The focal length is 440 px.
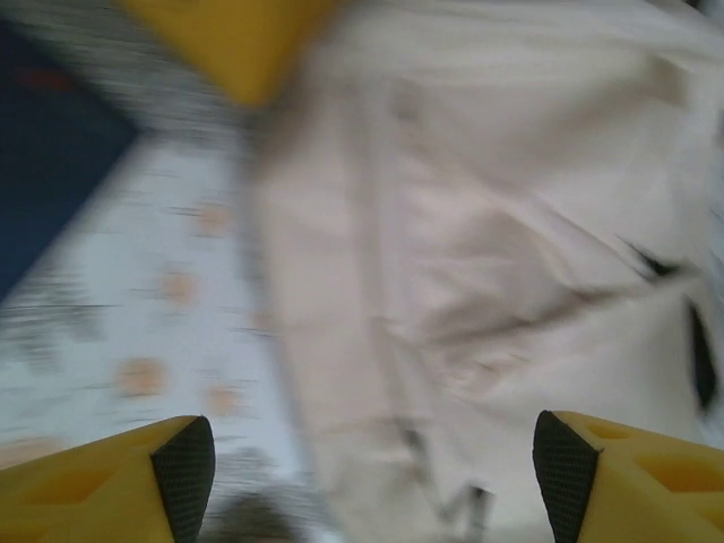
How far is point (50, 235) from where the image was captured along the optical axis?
0.589 ft

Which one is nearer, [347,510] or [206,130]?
[206,130]

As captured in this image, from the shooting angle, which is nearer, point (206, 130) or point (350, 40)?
point (350, 40)

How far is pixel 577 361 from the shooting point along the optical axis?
28.4 centimetres

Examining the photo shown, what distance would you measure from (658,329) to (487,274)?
17.4 cm

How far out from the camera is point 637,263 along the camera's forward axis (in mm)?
290

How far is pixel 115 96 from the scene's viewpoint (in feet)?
0.626

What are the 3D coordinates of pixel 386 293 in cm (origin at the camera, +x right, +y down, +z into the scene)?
(1.0, 1.1, 22.1)

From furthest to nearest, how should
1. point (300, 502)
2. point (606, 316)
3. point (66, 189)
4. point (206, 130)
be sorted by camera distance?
point (606, 316) → point (300, 502) → point (206, 130) → point (66, 189)

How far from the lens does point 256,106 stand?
0.219m

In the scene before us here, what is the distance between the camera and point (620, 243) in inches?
11.00

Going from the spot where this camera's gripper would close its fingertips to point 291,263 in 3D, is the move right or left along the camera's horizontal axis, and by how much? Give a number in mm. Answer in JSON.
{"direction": "left", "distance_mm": 36}

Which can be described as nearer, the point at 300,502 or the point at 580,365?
the point at 300,502

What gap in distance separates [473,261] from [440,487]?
125mm

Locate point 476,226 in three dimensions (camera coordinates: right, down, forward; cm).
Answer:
(5.8, -2.4, 23.2)

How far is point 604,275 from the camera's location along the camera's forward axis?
28.0 cm

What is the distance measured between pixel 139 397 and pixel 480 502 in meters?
0.190

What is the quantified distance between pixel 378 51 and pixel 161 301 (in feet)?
0.484

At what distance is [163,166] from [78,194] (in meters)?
0.036

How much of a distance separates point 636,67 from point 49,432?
1.179ft

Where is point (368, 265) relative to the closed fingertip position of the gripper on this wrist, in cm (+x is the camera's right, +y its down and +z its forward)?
(-0.1, -3.8, 11.9)

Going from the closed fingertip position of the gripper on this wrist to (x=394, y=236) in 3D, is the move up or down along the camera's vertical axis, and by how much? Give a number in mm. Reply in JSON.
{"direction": "up", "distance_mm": 51}

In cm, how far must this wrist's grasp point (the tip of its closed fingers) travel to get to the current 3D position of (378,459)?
15.7

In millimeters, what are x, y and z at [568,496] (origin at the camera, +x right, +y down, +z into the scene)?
(37, 41, 80)

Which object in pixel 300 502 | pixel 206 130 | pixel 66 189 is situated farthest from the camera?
pixel 300 502

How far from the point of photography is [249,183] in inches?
8.45

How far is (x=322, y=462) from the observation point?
231 mm
